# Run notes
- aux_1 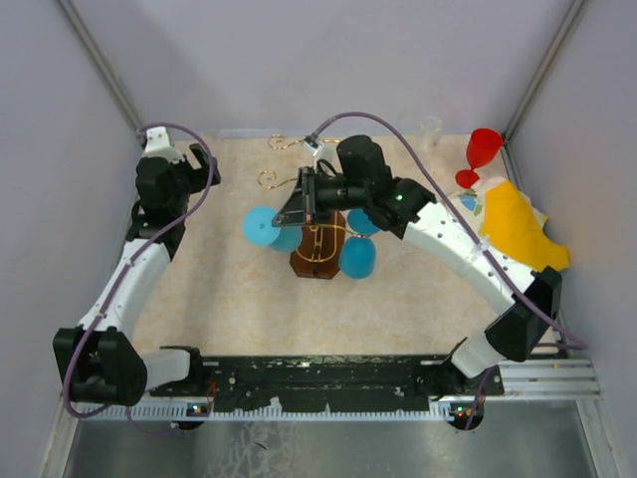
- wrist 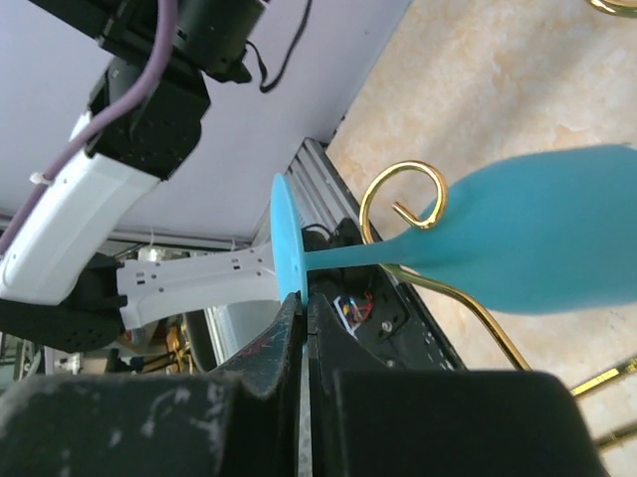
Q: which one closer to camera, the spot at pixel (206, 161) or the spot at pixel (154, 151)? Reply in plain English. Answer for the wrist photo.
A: Measured from the camera, the closer of the spot at pixel (206, 161) and the spot at pixel (154, 151) is the spot at pixel (154, 151).
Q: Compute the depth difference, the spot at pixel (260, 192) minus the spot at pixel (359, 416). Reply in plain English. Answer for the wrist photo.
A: The additional distance from the camera to the spot at pixel (260, 192), beyond the spot at pixel (359, 416), is 0.777 metres.
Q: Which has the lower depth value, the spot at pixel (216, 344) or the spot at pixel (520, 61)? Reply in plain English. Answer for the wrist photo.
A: The spot at pixel (216, 344) and the spot at pixel (520, 61) differ in depth, and the closer of them is the spot at pixel (520, 61).
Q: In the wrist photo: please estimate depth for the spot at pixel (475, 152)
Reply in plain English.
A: From where the picture was taken, the spot at pixel (475, 152) is about 0.459 metres away.
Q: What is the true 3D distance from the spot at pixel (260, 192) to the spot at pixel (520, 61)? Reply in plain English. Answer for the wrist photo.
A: The estimated distance from the spot at pixel (520, 61) to the spot at pixel (260, 192) is 0.525 metres.
